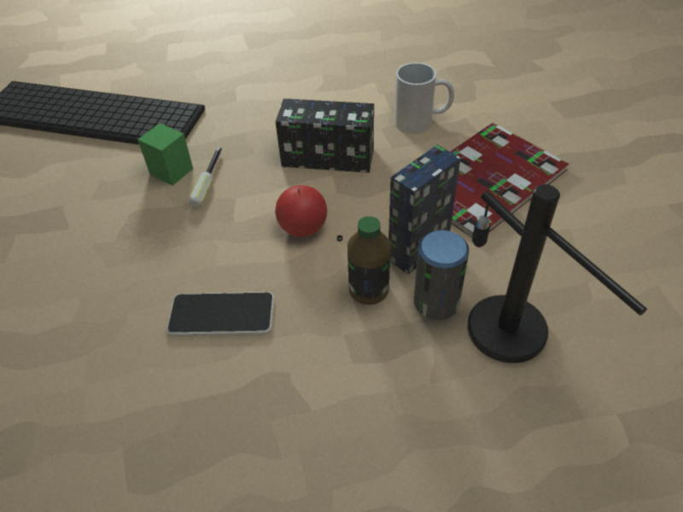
- Which is nearer in depth, the box near (421, 203) or the spot at (428, 49)?
- The box near (421, 203)
- Is the bottle near (369, 262) nearer to the camera than the keyboard near (92, 112), or the other way round?
- The bottle
- Distance of the book near (499, 174) from the lens?
- About 105.8 cm
- Please tell me whether the spot at (445, 431) or the spot at (598, 98) is farther from the camera.
- The spot at (598, 98)
- distance from camera to the spot at (21, 86)?
- About 127.8 cm
- Tell me the distance between the spot at (363, 155) and the book near (499, 174).
- About 23.3 cm
- What distance separates the spot at (213, 164) from the camera?
- About 109.7 cm
- Find out if the spot at (363, 155) is farther than 50 cm from the camera
(Y/N)
- Y
